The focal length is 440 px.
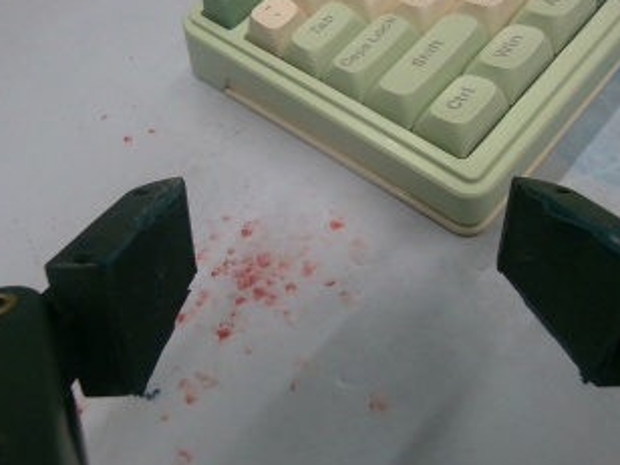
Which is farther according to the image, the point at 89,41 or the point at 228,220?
the point at 89,41

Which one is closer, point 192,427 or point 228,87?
point 192,427

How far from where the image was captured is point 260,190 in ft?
0.53

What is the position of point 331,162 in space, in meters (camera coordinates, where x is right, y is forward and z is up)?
(0.008, 0.160, 0.026)

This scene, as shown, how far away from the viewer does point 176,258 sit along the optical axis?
9.6cm

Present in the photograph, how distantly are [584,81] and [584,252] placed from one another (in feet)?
0.25

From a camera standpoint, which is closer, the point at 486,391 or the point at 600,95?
the point at 486,391

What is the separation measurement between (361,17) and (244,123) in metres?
0.06

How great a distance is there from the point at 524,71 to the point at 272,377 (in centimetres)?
11.4

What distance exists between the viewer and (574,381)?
4.18 inches

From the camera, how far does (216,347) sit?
137 millimetres

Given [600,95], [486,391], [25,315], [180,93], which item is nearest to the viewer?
[25,315]

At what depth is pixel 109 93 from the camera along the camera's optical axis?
0.22 m

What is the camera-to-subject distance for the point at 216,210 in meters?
0.16

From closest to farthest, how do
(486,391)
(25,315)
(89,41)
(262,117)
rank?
(25,315), (486,391), (262,117), (89,41)

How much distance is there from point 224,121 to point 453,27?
9.7cm

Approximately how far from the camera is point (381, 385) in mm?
119

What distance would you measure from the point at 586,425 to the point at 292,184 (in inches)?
4.44

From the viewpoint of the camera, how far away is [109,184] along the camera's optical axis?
0.609ft

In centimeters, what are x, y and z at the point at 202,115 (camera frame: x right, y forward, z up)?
(-4.7, 19.1, 5.1)

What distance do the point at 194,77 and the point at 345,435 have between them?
167 millimetres

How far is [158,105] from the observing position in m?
0.20

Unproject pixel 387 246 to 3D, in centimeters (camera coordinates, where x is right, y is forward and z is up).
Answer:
(2.5, 13.8, -0.4)
